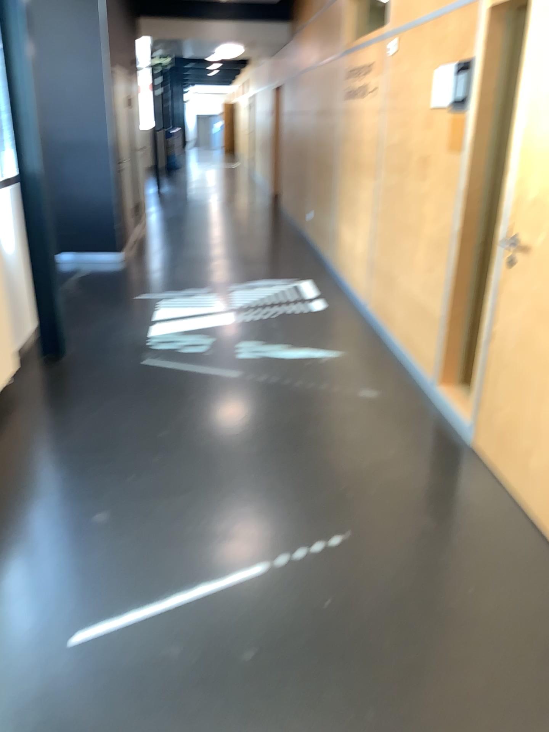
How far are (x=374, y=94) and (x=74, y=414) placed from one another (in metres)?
3.18

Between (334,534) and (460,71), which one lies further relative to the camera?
(460,71)

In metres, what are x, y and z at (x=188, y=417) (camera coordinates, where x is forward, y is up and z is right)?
(3.22, -0.31, -0.45)

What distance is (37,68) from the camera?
3482mm

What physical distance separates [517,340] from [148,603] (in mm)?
1831

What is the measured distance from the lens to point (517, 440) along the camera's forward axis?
2.63 m

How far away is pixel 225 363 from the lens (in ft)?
12.8

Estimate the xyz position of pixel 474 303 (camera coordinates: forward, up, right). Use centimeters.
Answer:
(337, 30, 111)

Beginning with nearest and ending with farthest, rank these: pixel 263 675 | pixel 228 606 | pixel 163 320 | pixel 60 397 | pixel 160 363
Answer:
pixel 263 675, pixel 228 606, pixel 60 397, pixel 160 363, pixel 163 320

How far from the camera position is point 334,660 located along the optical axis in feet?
6.00

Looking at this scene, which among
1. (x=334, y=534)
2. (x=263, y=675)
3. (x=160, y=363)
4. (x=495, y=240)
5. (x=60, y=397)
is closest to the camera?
(x=263, y=675)

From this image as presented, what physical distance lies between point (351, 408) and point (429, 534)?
3.50ft

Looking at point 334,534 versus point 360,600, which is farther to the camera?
point 334,534

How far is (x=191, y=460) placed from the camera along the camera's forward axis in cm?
285

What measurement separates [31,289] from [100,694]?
2.65 meters

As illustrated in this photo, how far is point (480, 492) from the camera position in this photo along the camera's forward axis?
2.68 metres

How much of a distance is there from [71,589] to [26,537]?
0.37 m

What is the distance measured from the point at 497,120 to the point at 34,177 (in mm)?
2634

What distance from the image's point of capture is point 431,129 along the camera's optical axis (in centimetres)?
364

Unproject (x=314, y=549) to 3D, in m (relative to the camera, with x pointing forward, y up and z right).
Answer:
(2.29, -0.72, 0.15)

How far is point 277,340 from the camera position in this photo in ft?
14.3

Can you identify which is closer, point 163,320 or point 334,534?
point 334,534

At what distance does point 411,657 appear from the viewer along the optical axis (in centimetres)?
185
